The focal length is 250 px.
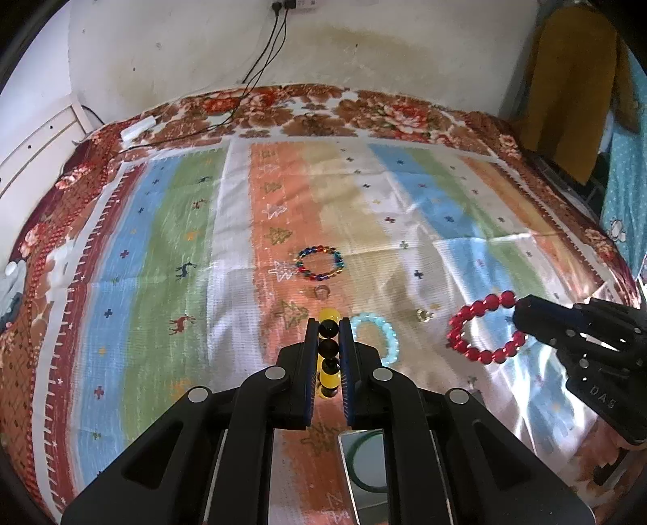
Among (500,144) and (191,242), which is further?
(500,144)

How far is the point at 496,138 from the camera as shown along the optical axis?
825 mm

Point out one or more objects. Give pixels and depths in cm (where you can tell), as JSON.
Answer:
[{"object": "shiny tray", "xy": [363, 464], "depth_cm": 18.9}, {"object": "small clear ring", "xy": [423, 315]}, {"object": "striped cloth", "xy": [162, 242], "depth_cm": 34.1}, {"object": "white adapter", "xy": [139, 127], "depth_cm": 59.3}, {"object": "floral blanket", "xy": [363, 108], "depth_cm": 76.4}, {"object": "pale blue bracelet", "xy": [387, 333]}]

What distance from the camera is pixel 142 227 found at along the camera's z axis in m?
0.36

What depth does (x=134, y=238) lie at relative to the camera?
339 millimetres

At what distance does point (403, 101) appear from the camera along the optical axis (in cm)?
80.7

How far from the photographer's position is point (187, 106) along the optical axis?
2.197ft

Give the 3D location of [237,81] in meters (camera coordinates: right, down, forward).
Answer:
(-0.341, -0.699, 0.697)

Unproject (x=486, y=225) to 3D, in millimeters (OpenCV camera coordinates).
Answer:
(351, -90, 464)

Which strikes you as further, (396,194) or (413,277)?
(396,194)

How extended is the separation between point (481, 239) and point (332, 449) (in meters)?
0.45

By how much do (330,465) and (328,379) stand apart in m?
0.16

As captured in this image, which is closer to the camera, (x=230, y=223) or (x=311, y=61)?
(x=230, y=223)

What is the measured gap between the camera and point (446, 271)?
0.36 m

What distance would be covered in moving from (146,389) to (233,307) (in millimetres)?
155

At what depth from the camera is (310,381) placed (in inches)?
3.05

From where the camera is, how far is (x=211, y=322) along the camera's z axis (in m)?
0.27

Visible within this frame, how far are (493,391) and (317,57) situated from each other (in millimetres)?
1076
